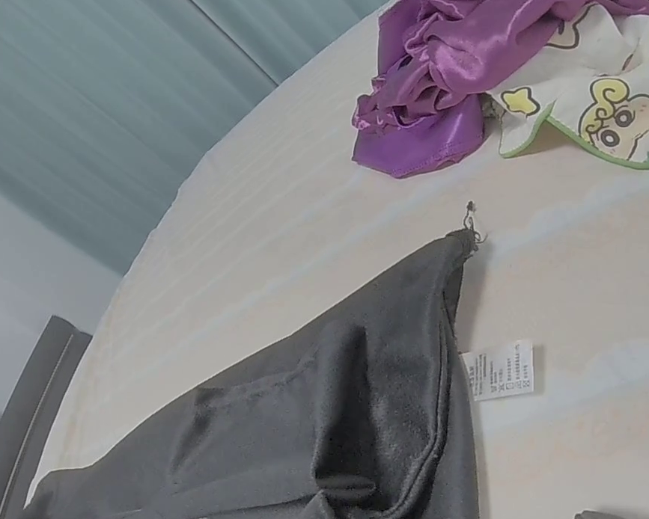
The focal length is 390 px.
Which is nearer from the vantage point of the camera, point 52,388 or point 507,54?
point 507,54

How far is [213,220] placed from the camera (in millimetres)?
615

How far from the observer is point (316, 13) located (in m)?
1.377

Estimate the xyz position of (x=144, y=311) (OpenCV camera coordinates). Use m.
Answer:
(-0.291, 0.076, 0.604)

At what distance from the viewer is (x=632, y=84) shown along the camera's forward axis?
0.139 metres

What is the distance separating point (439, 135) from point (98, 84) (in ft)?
6.248

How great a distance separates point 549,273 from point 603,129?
8.1cm

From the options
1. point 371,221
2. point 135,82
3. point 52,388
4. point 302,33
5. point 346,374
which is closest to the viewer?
point 346,374

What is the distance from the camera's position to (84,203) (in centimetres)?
206.9

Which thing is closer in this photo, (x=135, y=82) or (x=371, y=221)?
(x=371, y=221)

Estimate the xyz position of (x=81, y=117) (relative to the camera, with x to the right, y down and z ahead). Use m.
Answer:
(-1.170, -0.705, 1.729)

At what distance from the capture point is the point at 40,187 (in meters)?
2.005

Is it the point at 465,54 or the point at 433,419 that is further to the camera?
the point at 465,54

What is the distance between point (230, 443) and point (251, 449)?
0.072 ft

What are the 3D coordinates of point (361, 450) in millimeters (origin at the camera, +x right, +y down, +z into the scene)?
(13, 70, 130)

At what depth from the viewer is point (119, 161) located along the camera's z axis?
1.877 metres

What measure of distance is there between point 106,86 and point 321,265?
185.0 centimetres

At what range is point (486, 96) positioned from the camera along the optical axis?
232 mm

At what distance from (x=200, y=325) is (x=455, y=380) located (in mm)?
296

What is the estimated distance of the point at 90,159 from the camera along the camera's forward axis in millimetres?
1878

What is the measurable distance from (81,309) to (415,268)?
8.257ft

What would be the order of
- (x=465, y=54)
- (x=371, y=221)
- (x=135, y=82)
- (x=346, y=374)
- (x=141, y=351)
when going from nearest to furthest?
(x=346, y=374) < (x=465, y=54) < (x=371, y=221) < (x=141, y=351) < (x=135, y=82)

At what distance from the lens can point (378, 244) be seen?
23.9 centimetres
